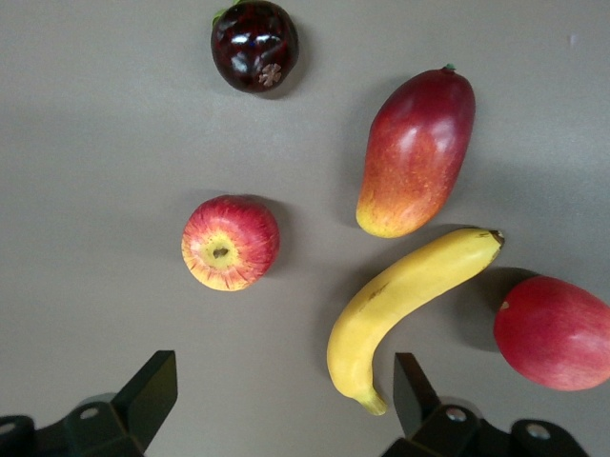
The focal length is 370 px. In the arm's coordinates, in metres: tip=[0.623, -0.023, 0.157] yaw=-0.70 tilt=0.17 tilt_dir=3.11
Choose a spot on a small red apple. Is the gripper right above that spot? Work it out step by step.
Small red apple: pixel (232, 233)
Where the gripper would land: (321, 267)
Error right in the image ~ -0.056 m
Error up in the image ~ 0.043 m
Image right, in the arm's axes = (cos(yaw), sin(yaw)) = (cos(-0.70), sin(-0.70)) = (0.765, -0.644)
Image up, in the arm's axes = (-sin(yaw), cos(yaw)) = (0.644, 0.765)
Move = error right * image right + error up * image up = -0.056 * (0.765, -0.644) + 0.043 * (0.644, 0.765) = (-0.015, 0.069) m
Target = tip + move = (0.623, -0.023) + (-0.015, 0.069) = (0.608, 0.046) m
Distance to move = sqrt((-0.015)**2 + 0.069**2) = 0.071 m
Lined up (within 0.02 m)? 0.071 >= 0.02, so no
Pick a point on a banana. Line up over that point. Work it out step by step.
Banana: pixel (462, 252)
Where the gripper would land: (321, 267)
Error right in the image ~ 0.109 m
Error up in the image ~ 0.025 m
Image right, in the arm's axes = (cos(yaw), sin(yaw)) = (cos(-0.70), sin(-0.70)) = (0.765, -0.644)
Image up, in the arm's axes = (-sin(yaw), cos(yaw)) = (0.644, 0.765)
Move = error right * image right + error up * image up = 0.109 * (0.765, -0.644) + 0.025 * (0.644, 0.765) = (0.099, -0.051) m
Target = tip + move = (0.623, -0.023) + (0.099, -0.051) = (0.722, -0.074) m
Distance to move = sqrt(0.099**2 + (-0.051)**2) = 0.111 m
Lined up before moving (within 0.02 m)? 0.111 >= 0.02, so no
